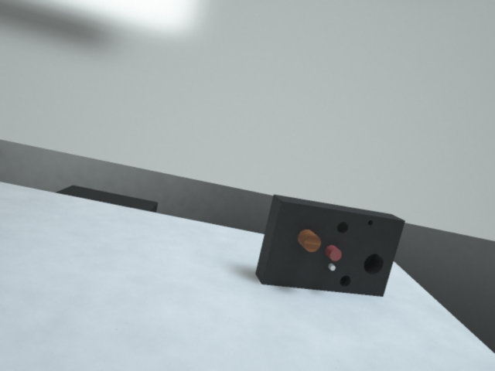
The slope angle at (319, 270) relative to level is 90 degrees.
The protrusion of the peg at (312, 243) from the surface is 2 cm.
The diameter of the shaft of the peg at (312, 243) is 2 cm.
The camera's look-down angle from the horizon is 9 degrees.
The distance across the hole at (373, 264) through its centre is 3 cm.
